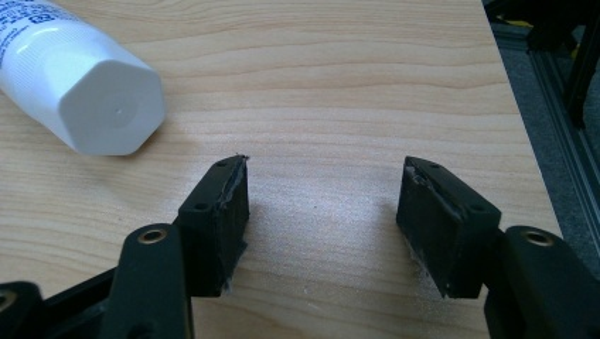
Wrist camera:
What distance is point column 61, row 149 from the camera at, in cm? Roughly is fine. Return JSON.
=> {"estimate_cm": 12}
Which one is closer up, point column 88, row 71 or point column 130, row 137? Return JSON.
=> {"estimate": "point column 88, row 71"}
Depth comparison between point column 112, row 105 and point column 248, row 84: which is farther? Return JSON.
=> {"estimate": "point column 248, row 84"}
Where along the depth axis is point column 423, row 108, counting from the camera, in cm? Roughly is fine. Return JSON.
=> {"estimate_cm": 14}
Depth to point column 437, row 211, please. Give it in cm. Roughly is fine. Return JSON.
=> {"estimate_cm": 7}
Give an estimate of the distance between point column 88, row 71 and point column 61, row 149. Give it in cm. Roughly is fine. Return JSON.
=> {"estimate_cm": 5}
